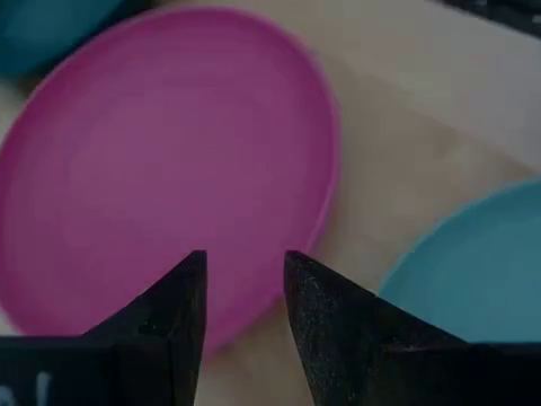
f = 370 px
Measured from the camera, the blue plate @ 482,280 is 14 cm away.
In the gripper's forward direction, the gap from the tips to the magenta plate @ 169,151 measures 11 cm.
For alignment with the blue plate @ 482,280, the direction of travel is right.
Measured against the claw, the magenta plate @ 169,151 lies left.
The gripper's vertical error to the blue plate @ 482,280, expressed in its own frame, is 2 cm down.
